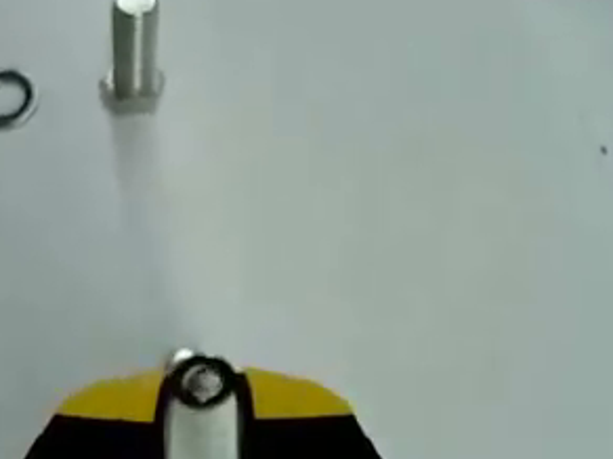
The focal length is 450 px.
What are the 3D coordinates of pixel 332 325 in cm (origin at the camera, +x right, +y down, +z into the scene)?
(1.4, 4.5, 20.8)

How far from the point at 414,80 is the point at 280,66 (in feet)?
0.310

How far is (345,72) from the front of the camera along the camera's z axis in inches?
10.18

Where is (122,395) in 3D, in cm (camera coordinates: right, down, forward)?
(-3.8, 3.8, 8.8)

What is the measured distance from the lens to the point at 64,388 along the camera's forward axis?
15.7 cm

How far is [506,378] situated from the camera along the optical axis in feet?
0.780

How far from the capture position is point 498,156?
28.7cm

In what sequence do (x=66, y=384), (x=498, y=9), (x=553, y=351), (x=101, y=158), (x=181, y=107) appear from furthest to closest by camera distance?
(x=498, y=9), (x=553, y=351), (x=181, y=107), (x=101, y=158), (x=66, y=384)

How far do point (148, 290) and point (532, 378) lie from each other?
233 millimetres

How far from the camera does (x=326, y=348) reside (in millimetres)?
204

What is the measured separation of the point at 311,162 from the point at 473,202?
0.109 meters

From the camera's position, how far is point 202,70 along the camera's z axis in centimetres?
22.4

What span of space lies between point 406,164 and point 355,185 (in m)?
0.038

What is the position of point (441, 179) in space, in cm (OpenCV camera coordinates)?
(8.3, -2.8, 26.0)

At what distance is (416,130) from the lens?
264 mm

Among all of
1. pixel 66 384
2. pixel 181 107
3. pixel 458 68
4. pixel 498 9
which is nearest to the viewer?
pixel 66 384

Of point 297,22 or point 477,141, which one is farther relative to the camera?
point 477,141

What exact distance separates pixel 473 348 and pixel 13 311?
0.232m

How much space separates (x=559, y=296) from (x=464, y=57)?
0.185 metres

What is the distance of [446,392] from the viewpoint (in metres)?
0.220

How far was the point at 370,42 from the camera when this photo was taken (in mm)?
276

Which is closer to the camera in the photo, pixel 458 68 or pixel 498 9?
pixel 458 68

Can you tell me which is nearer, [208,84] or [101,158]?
[101,158]
